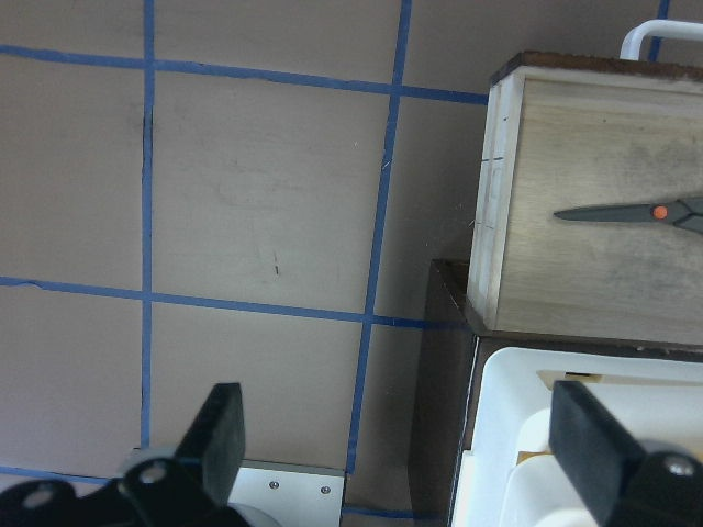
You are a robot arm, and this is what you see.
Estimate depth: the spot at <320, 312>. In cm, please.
Maybe 55.3cm.
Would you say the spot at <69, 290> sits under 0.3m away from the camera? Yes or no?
No.
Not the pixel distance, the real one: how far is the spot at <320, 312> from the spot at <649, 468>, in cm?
Roughly 46.6cm in a straight line.
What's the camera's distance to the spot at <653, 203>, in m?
Depth: 0.401m.
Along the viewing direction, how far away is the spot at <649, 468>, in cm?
9.8cm or so.
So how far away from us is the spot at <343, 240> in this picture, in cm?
I'd estimate 53.4cm.
